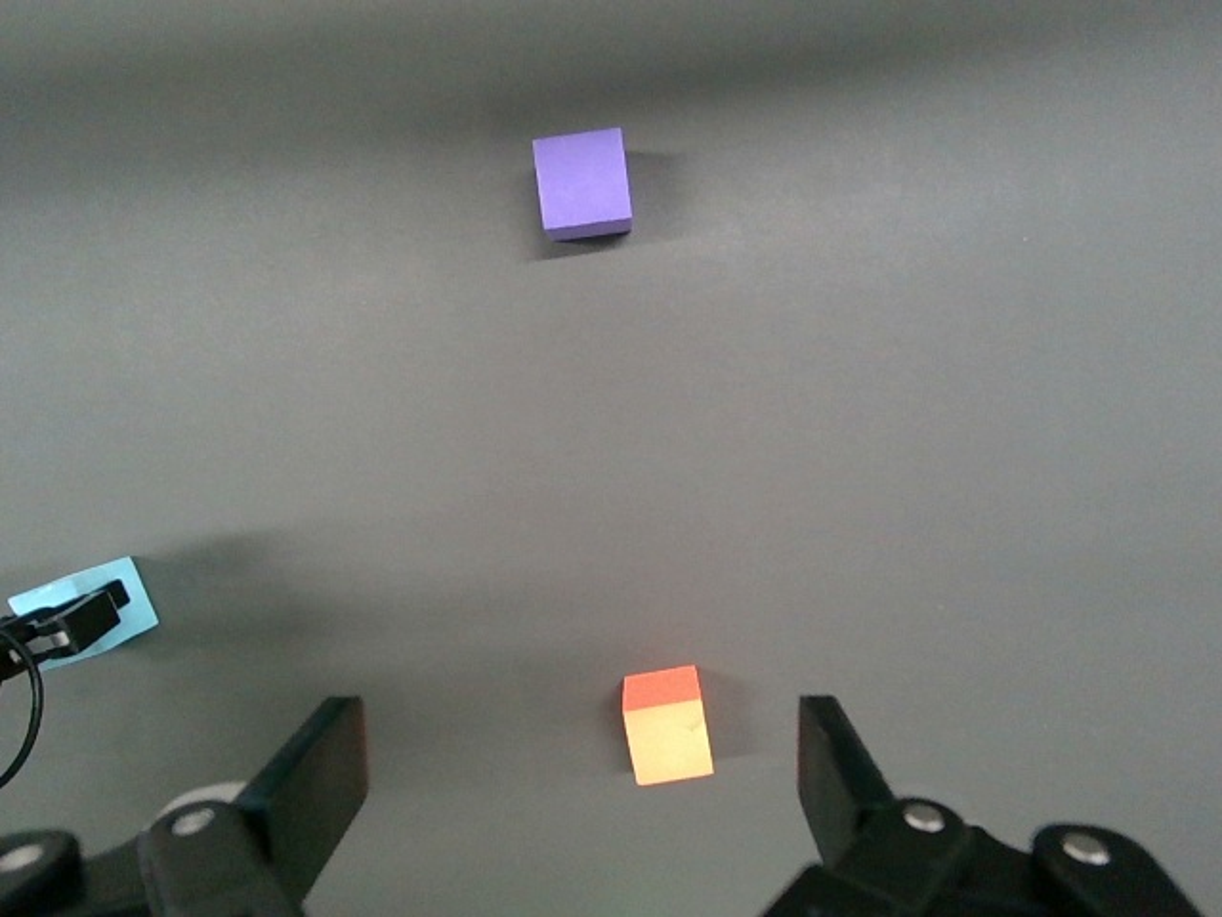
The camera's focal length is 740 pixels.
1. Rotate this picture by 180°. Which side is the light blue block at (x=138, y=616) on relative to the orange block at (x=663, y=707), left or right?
right
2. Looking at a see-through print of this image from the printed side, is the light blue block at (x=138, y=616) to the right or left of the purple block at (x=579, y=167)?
left
